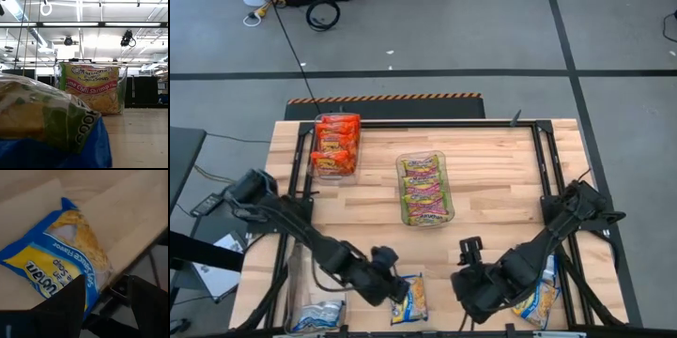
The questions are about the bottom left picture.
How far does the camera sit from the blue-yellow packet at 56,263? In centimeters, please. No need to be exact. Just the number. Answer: 18
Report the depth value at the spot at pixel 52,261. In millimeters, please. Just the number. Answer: 177
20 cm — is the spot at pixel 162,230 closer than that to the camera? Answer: no
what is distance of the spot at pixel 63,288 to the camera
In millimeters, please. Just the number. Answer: 80
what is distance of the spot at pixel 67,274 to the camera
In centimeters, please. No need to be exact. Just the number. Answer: 19
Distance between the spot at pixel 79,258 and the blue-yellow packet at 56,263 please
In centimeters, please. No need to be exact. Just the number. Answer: 3
